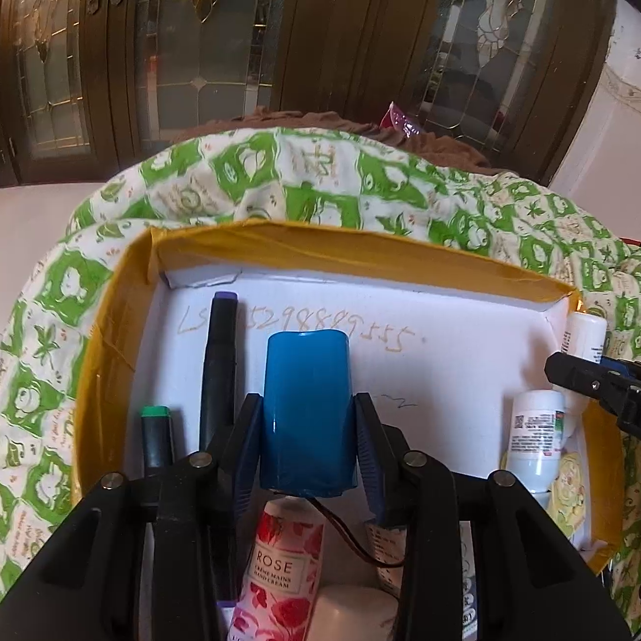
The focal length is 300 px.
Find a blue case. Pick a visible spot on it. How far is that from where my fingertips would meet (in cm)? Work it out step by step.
Where the fingertips would meet: pixel (306, 403), depth ≈ 13.1 cm
Blue case: pixel (309, 446), depth ≈ 10.3 cm
Forward = object depth - fingertip depth = 10.3 - 13.1 = -2.8 cm
Right of the fingertips ≈ 0.1 cm
Down from the fingertips ≈ 0.9 cm
Distance = √(forward² + right² + down²) = √((-2.8)² + 0.1² + 0.9²) = 2.9 cm
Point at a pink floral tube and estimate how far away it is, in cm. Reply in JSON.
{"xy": [282, 533], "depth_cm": 9.3}
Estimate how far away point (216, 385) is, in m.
0.12
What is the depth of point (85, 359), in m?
0.09
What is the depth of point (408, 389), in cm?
15.2
